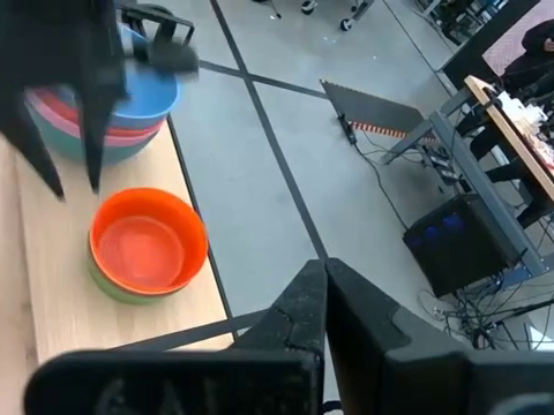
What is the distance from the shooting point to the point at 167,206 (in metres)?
0.42

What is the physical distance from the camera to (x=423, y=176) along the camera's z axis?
2932mm

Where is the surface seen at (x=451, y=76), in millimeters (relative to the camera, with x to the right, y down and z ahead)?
(2147, -1607, 4513)

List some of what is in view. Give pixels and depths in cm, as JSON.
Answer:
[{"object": "green bowl", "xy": [107, 283], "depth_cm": 36.7}]

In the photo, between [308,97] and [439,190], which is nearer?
[308,97]

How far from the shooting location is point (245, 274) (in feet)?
5.34

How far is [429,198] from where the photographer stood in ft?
9.21

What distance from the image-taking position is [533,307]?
2.33m

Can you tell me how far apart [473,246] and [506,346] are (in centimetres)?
72.2

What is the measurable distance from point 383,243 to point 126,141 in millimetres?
2029

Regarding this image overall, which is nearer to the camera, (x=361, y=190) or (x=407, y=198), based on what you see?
(x=361, y=190)

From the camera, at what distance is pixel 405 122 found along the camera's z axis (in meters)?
3.30

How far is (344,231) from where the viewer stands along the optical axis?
211.7 cm

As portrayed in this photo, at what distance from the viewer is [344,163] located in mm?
2463

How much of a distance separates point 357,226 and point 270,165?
24.65 inches

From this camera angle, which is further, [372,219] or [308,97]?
[308,97]

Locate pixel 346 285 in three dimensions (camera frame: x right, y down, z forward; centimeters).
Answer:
(1.6, 1.8, 8.5)

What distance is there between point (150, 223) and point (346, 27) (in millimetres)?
3743
